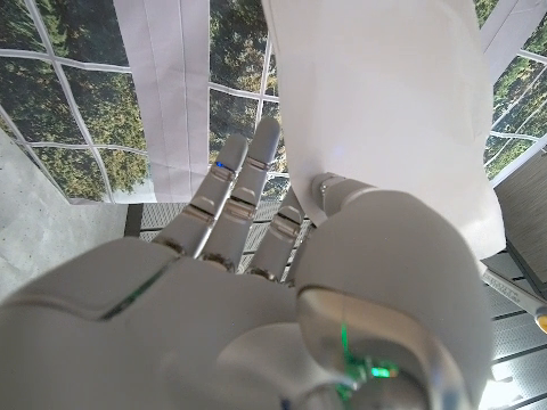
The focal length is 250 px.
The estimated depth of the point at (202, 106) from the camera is 23.9 in.
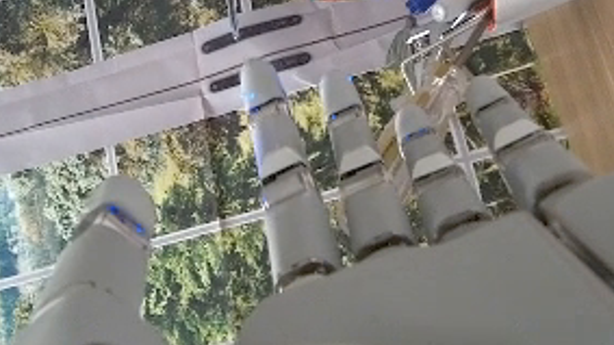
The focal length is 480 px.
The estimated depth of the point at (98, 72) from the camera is 23.4 in.
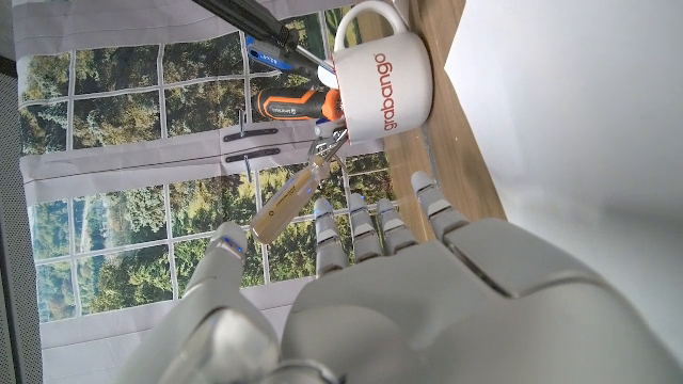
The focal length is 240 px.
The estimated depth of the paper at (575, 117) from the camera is 3.9 in.
